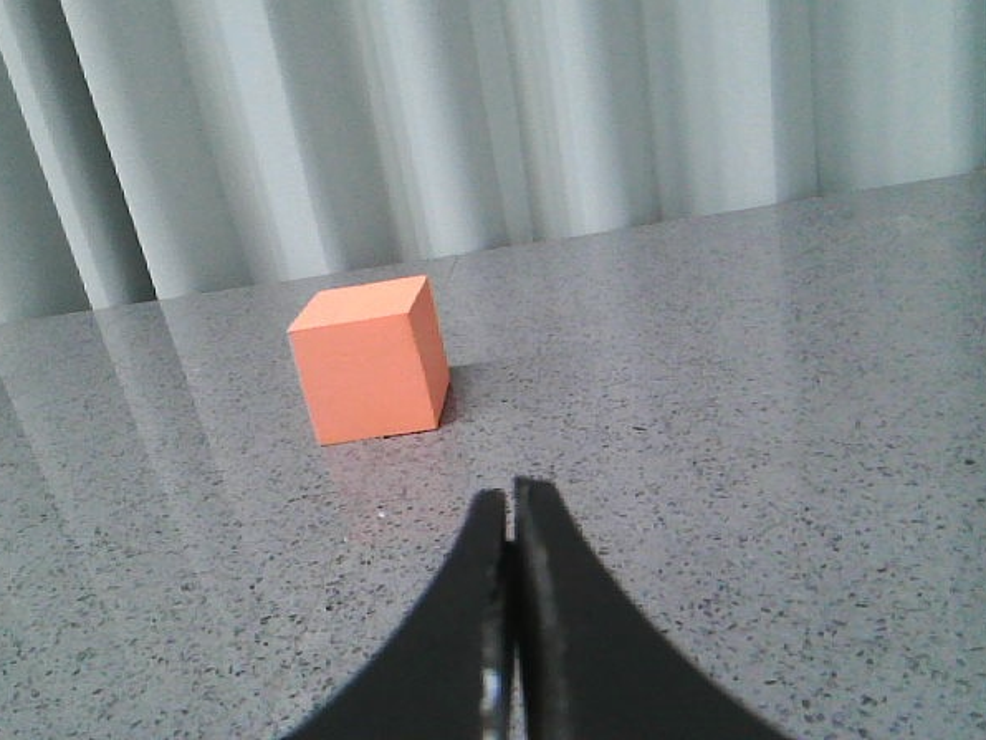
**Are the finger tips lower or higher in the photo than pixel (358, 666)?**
higher

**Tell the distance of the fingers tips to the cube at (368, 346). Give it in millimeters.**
276

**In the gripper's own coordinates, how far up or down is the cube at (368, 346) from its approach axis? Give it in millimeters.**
down 74

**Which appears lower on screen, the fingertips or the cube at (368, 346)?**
the fingertips

